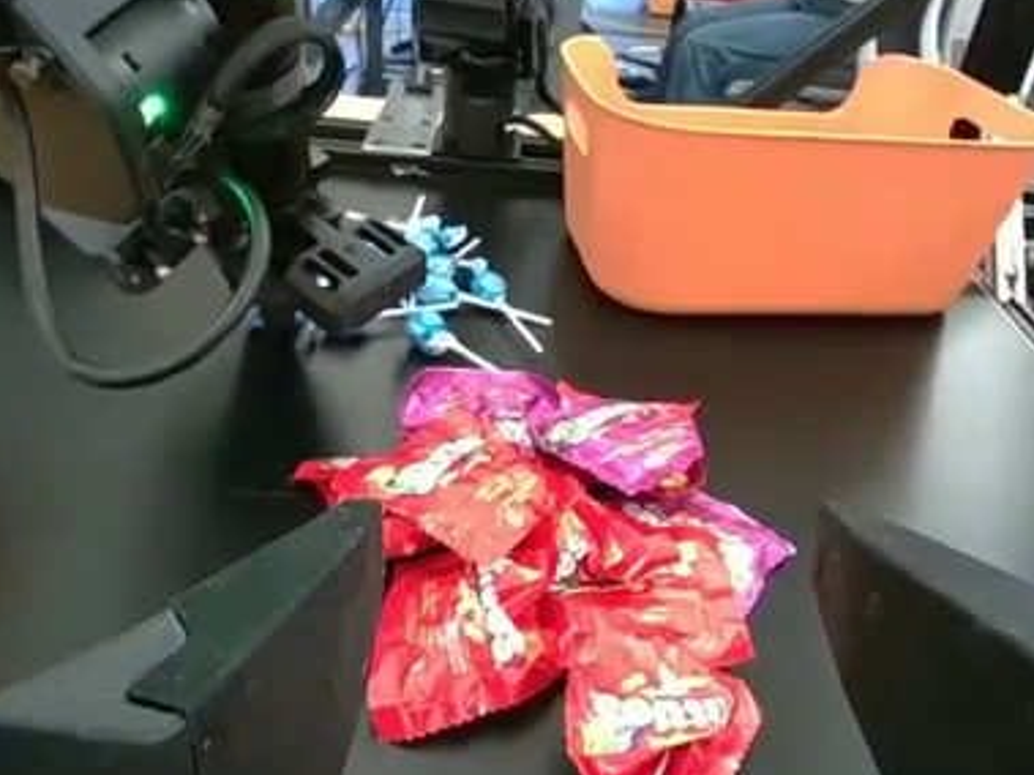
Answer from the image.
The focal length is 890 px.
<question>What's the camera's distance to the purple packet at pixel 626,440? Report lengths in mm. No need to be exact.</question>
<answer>about 369 millimeters</answer>
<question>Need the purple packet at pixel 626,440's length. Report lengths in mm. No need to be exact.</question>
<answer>about 72 millimeters</answer>
